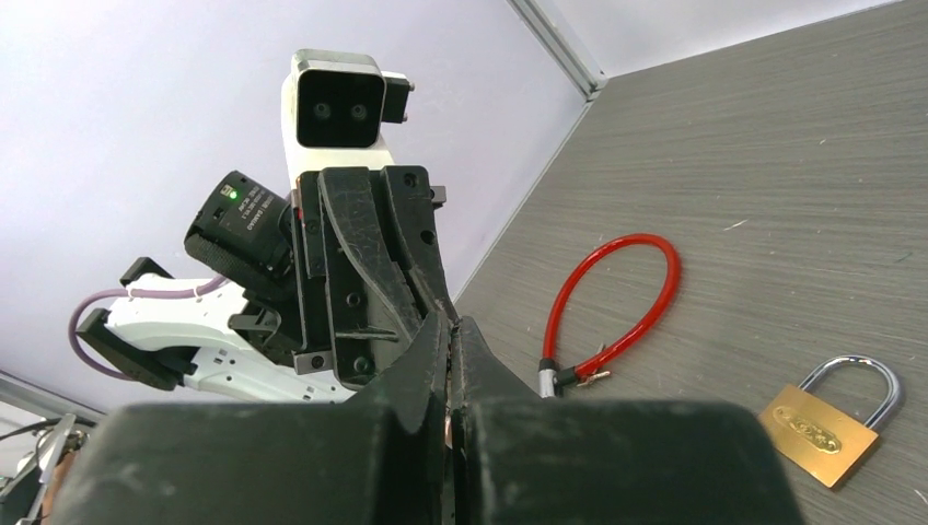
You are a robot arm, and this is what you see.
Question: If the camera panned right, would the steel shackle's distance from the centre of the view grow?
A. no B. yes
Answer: A

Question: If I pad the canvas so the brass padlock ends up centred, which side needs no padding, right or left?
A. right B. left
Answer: B

